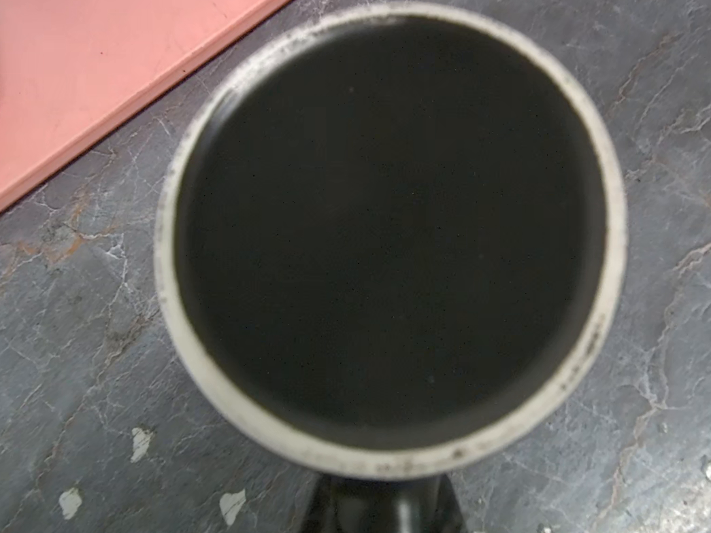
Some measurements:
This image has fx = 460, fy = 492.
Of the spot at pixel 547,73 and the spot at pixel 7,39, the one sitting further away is the spot at pixel 7,39.
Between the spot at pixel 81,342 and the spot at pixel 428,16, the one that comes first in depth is the spot at pixel 428,16.
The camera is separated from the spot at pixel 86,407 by 0.183 m.
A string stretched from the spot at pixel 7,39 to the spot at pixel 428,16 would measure 0.254 m.
